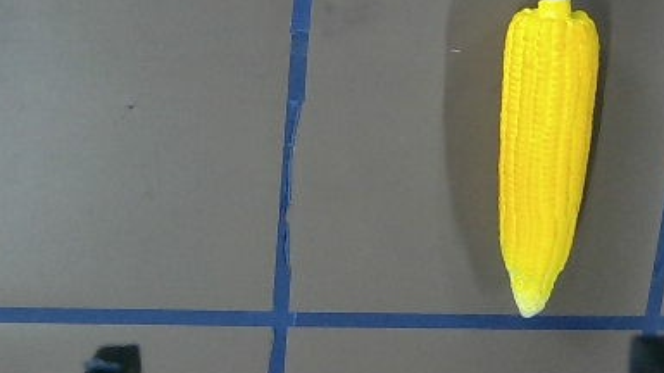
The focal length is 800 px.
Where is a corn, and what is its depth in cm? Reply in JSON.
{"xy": [549, 75], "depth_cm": 42.6}
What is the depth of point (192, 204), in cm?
46.9
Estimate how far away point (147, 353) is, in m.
0.487
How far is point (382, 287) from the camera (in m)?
0.492
